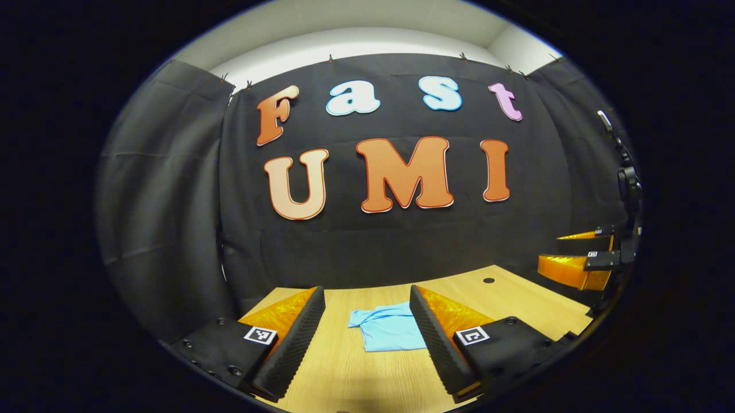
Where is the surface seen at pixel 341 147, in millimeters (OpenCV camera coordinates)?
(-101, -294, 710)

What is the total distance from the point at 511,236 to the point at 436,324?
0.954 meters

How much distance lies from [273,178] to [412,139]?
632 mm

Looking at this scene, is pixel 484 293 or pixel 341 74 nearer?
pixel 484 293

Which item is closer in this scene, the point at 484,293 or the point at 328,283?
the point at 484,293

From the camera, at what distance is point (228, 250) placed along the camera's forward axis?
66.8 centimetres

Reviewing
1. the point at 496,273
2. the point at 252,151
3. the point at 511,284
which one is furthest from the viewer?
the point at 252,151

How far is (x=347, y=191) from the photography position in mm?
718

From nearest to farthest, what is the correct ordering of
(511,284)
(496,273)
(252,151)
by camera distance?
(511,284), (496,273), (252,151)

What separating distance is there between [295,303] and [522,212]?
1.044 metres

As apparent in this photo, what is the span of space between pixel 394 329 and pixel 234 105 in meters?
1.458

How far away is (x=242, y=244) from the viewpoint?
708mm

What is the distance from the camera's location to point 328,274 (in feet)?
2.504

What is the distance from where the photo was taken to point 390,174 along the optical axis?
0.691 metres

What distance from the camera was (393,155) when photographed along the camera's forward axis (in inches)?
26.97

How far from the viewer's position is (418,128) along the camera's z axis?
2.237 feet

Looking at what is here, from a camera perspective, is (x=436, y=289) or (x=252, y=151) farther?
(x=252, y=151)

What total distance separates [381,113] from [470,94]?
513 mm

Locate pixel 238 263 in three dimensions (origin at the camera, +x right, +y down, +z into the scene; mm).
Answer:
(-608, 289, 681)

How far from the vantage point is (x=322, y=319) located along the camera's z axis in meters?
0.527

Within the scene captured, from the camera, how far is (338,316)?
543 millimetres

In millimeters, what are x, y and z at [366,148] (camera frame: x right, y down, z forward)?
(2, -274, 688)

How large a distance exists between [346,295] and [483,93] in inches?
53.17
